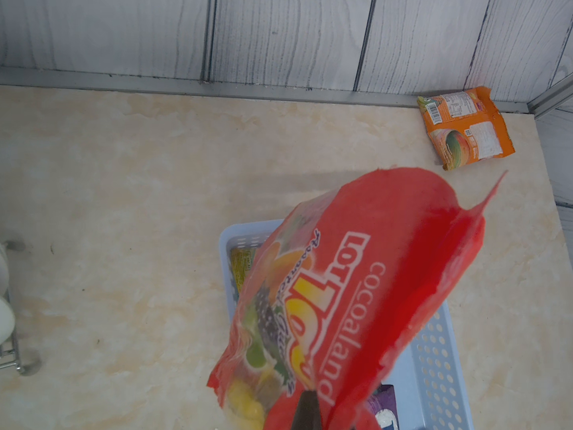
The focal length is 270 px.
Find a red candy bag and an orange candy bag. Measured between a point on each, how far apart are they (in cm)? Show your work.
Red candy bag: at (369, 253), depth ≈ 8.4 cm
Orange candy bag: at (468, 133), depth ≈ 46.8 cm
Offset in the image plane ≈ 31.4 cm
Depth offset = 46.8 − 8.4 = 38.4 cm
Distance = √(offset in the image plane² + depth offset²) = √(31.4² + 38.4²) = 49.6 cm
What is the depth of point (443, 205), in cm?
8.3
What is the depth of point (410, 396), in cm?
37.8
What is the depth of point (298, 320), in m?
0.093
